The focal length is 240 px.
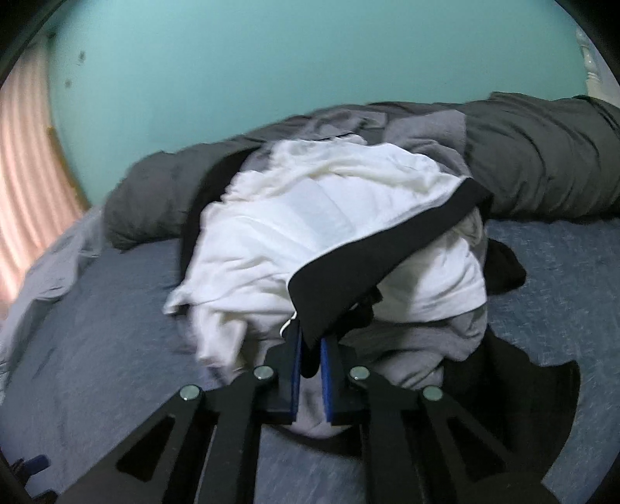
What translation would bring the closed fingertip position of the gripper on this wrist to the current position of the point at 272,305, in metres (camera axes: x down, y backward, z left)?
(-0.009, -0.030, 0.026)

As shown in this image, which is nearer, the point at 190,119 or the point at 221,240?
the point at 221,240

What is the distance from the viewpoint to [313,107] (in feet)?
1.818

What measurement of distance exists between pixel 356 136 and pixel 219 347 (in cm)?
34.3

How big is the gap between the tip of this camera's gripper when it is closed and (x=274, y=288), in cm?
4.7

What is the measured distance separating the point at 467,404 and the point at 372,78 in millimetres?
677

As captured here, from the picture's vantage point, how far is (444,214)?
156 millimetres

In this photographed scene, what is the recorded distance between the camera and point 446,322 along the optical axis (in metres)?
0.165

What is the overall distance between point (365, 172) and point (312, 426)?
0.681 feet

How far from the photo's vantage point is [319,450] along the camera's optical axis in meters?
0.147

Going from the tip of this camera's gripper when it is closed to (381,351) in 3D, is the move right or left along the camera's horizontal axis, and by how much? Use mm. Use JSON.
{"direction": "right", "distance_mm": 53}

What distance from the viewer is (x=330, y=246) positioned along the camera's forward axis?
0.155 metres

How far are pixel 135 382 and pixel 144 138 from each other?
980 millimetres

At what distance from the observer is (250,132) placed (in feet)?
1.806

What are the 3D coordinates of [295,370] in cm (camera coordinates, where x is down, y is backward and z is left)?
(3.8, -8.1, 0.5)

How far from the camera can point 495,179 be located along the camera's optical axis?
0.275 meters

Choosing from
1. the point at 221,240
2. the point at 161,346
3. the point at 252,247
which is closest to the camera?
the point at 252,247

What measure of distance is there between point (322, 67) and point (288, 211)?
0.568 m

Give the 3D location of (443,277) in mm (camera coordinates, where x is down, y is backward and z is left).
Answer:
(8, -151, -96)

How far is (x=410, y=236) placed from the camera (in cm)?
14.8

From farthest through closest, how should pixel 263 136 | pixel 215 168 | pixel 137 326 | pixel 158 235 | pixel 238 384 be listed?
pixel 158 235, pixel 263 136, pixel 215 168, pixel 137 326, pixel 238 384

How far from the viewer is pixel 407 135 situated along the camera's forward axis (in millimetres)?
292

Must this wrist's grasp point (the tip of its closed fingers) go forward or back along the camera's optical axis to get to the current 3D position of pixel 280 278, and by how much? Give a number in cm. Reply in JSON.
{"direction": "forward", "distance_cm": 3.3}

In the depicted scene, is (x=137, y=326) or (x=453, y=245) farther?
(x=137, y=326)

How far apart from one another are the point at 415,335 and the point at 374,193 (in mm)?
114

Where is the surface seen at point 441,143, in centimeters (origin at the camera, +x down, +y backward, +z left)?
(-17.3, -26.8, -18.6)

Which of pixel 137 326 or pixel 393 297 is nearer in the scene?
pixel 393 297
